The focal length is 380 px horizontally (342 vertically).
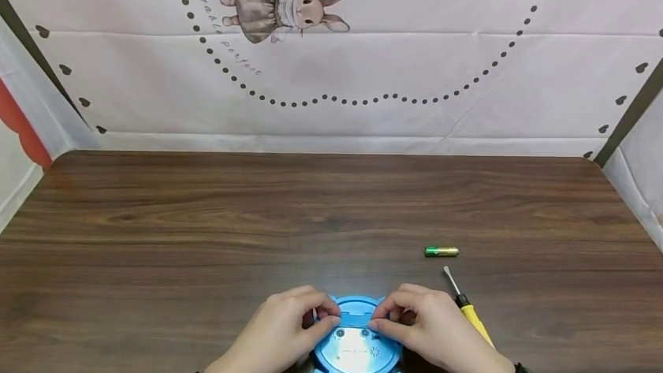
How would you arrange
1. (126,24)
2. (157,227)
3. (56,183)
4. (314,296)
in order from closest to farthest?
1. (314,296)
2. (126,24)
3. (157,227)
4. (56,183)

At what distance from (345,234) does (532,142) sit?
1.353 feet

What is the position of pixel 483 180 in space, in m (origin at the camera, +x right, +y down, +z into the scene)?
(0.267, -0.013, 0.670)

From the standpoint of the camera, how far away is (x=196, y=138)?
693mm

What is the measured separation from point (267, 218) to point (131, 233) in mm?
205

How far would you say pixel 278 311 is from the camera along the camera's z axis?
392mm

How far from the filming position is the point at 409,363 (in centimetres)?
45.6

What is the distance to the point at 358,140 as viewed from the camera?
2.296ft

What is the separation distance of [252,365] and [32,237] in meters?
0.444

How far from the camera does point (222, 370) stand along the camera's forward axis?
1.197 feet

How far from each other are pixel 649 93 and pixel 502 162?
252 mm

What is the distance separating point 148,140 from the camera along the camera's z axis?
69.5 cm

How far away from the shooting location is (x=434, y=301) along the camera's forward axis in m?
0.409

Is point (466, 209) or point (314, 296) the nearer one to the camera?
point (314, 296)

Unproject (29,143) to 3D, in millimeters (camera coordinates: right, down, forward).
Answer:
(-499, -80, 639)

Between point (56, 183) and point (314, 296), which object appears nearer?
point (314, 296)

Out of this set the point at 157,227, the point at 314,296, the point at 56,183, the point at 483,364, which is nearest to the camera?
the point at 483,364

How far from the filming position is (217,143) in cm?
70.0

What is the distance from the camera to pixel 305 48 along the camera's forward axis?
0.569 m

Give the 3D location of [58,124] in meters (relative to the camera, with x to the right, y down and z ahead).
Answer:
(-0.467, -0.119, 0.659)

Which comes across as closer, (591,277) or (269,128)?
(591,277)

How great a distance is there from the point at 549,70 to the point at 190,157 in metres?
0.641

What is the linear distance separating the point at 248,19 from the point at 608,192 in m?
0.661
